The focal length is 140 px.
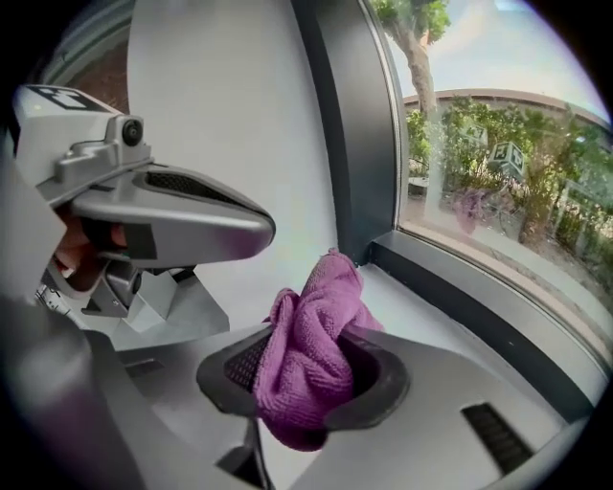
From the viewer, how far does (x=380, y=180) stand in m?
0.210

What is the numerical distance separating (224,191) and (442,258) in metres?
0.286

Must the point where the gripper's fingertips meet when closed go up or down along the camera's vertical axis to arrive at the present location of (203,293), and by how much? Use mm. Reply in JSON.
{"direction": "down", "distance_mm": 266}

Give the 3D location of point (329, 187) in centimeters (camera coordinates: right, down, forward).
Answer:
(3.7, -10.2, 22.5)

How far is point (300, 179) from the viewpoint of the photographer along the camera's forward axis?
7.90 inches

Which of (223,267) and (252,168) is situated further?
(223,267)

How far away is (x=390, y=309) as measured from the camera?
193mm

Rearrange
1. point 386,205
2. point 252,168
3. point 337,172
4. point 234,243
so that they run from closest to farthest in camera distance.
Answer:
point 234,243, point 252,168, point 337,172, point 386,205

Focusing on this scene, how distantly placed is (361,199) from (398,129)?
15.1cm

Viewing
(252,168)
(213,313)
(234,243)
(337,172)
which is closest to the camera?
(234,243)

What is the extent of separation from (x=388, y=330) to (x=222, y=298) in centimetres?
26.1

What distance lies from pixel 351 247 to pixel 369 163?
139 mm

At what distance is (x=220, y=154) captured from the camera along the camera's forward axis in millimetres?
143

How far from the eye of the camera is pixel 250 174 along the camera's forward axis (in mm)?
169

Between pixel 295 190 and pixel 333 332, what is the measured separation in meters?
0.189

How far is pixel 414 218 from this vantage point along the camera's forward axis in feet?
0.818

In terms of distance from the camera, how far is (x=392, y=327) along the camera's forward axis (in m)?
0.170

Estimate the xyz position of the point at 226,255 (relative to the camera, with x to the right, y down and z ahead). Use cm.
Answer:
(-4.1, 0.3, 6.9)

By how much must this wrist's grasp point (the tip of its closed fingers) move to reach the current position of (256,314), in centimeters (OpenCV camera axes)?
(-8.4, 6.3, 13.1)

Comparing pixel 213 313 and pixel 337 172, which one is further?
pixel 213 313

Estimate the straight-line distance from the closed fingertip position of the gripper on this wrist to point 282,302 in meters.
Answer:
0.018

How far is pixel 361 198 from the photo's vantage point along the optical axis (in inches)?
8.17

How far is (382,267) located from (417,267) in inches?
2.89

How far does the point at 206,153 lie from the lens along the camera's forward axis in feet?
0.444

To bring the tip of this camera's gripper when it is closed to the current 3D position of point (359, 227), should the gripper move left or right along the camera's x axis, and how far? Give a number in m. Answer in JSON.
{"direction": "right", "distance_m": 0.093}

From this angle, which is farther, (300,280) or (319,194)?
(300,280)

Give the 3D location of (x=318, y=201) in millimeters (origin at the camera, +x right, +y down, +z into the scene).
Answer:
(18, -78, 228)
